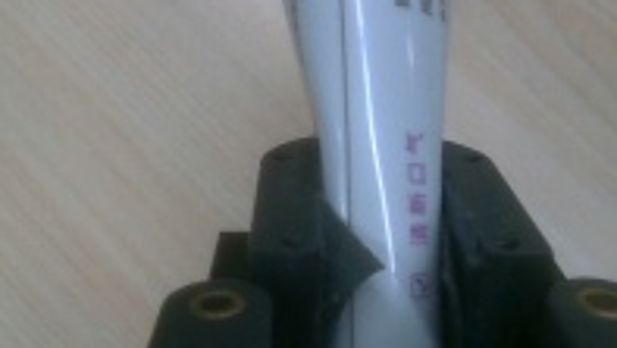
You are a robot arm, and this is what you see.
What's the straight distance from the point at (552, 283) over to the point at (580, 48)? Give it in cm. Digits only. 14.0
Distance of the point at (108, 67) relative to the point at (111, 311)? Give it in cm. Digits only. 7.0
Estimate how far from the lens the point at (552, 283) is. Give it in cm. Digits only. 7.7
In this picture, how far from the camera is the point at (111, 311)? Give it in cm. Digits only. 18.3
